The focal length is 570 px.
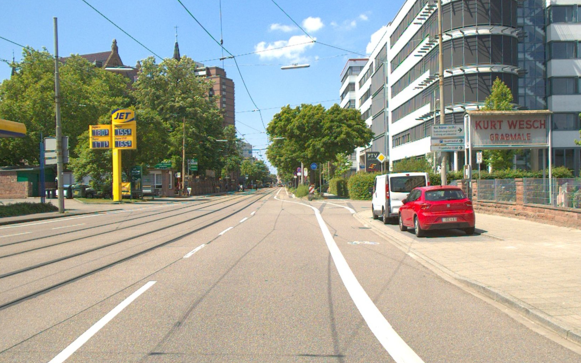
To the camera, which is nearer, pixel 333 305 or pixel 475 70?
pixel 333 305

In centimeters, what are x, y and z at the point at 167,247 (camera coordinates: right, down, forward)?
(-310, 159, 1439)

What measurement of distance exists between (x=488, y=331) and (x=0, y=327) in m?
5.38

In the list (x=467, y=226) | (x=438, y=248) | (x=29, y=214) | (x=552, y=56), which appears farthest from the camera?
(x=552, y=56)

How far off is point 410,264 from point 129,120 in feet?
143

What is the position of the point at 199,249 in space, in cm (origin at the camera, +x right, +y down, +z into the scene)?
(-220, 156, 1380)

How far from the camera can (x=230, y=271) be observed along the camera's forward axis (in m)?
10.2

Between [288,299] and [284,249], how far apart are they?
20.5ft

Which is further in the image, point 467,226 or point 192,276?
point 467,226

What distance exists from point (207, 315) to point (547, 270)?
5940 mm

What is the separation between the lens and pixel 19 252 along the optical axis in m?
14.1

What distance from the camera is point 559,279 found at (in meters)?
8.54

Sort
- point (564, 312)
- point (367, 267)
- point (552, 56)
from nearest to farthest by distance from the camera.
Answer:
point (564, 312), point (367, 267), point (552, 56)

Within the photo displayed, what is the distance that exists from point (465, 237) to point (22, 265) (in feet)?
36.7

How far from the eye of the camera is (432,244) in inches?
579

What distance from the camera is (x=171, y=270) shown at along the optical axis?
1031 cm

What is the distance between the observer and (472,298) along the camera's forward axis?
7.82m

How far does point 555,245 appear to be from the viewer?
41.8 ft

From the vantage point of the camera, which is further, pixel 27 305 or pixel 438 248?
pixel 438 248

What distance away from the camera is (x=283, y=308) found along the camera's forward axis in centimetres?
709

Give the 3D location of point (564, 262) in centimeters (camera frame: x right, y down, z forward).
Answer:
(495, 139, 1024)

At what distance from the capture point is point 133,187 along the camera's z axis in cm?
5810

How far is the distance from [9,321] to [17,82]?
7416 cm
